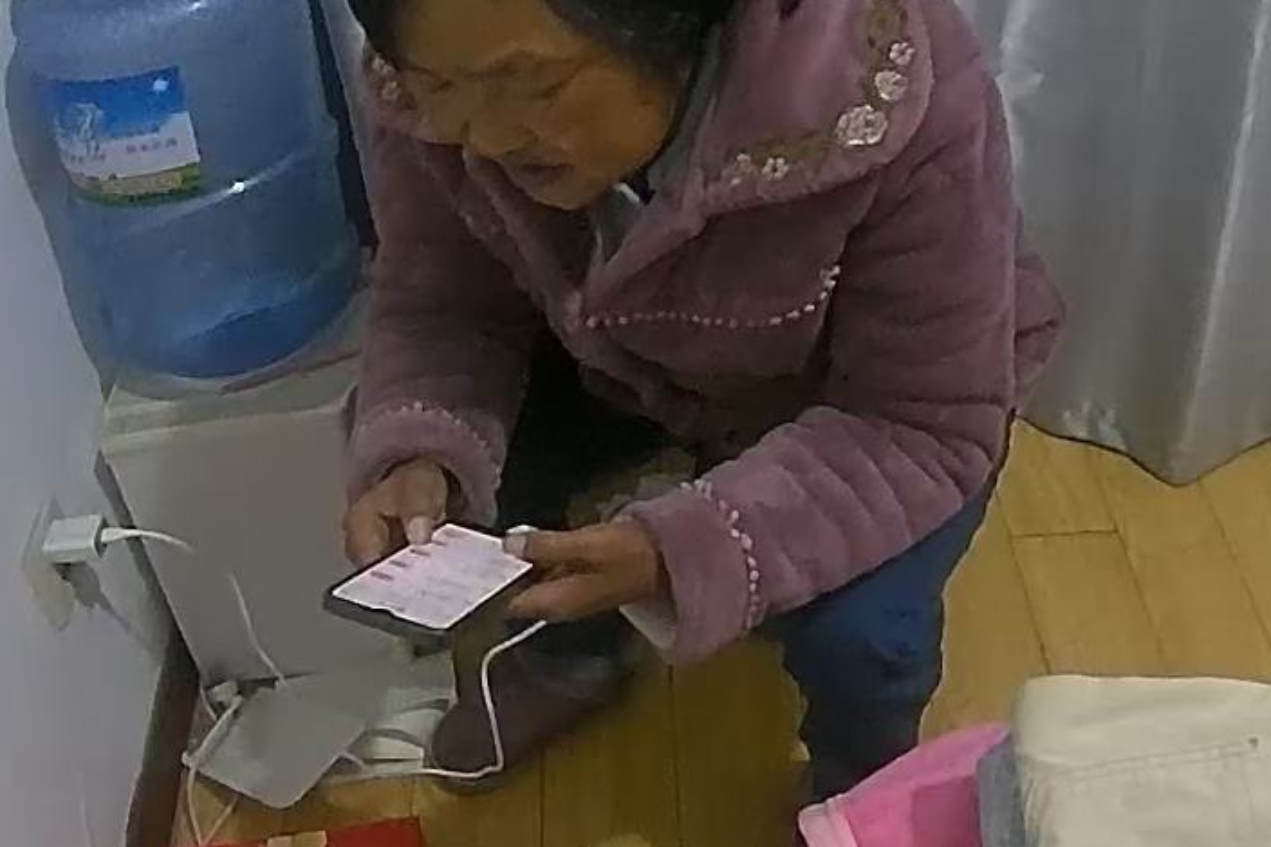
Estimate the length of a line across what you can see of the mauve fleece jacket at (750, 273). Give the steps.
True size ≈ 43.2 cm
Edges: (354, 428), (1010, 173)
Size in the image = √((1010 − 354)² + (428 − 173)²) = 704 px
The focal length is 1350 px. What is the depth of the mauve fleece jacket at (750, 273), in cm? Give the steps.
Distance = focal length × true size / size in the image = 1350 × 43.2 / 704 = 82.8 cm
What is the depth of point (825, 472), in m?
0.811
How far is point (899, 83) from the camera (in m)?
0.670
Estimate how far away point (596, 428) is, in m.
0.973
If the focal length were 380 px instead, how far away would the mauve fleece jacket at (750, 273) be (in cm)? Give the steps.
Distance = focal length × true size / size in the image = 380 × 43.2 / 704 = 23.3 cm
